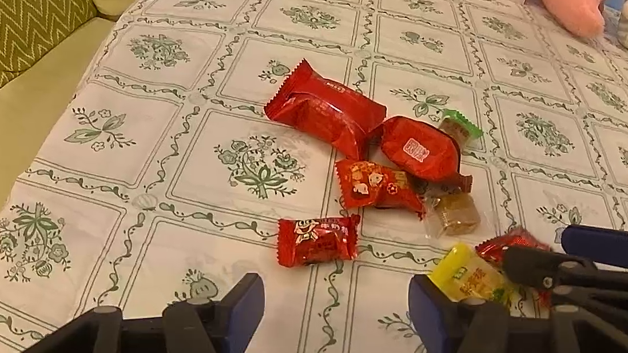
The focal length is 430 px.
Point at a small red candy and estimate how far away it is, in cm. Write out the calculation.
Location: (317, 240)
Edge pixels: (277, 244), (357, 238)
Size in the image = sqrt((357 - 277)^2 + (244 - 238)^2) = 80 px
Actual size ≈ 3.7 cm
Depth = focal length * actual size / size in the image = 430 * 3.7 / 80 = 19.9 cm
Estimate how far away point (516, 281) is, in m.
0.186
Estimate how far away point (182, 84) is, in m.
0.275
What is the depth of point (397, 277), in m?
0.207
